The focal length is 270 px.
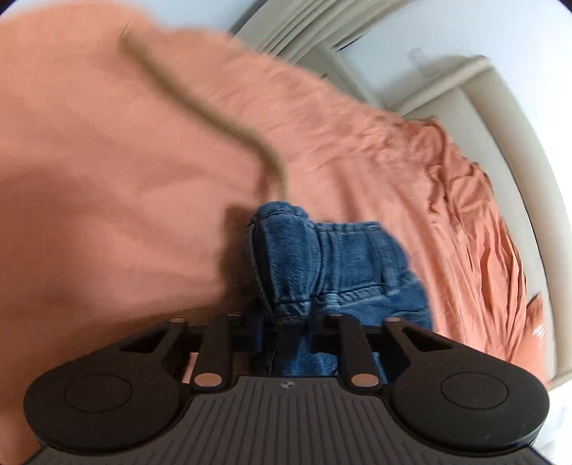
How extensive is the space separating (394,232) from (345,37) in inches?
51.93

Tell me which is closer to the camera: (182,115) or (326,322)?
(326,322)

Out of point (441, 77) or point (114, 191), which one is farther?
point (441, 77)

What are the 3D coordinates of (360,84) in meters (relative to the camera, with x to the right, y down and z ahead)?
(0.341, -0.704, 1.023)

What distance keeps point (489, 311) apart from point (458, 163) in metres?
0.547

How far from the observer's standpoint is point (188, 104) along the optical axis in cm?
14.4

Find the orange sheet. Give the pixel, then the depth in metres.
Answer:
(108, 179), 0.093 metres

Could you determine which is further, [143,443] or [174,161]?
[174,161]

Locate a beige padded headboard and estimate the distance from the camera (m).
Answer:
(482,117), 0.858 m

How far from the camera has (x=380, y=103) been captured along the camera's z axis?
3.596 feet

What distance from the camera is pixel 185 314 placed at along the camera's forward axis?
0.348 feet

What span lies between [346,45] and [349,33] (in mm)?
118

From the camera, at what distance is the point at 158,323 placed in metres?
0.096

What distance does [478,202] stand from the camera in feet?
2.426

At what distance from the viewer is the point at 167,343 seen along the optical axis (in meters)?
0.074

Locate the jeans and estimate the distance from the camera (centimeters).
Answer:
(322, 260), 14.1 centimeters

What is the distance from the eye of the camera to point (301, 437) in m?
0.043

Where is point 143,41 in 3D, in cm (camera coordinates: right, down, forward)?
(-10.9, -15.2, 14.0)

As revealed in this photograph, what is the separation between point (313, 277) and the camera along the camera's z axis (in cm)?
13.1

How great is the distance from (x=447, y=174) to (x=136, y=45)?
35.64 inches
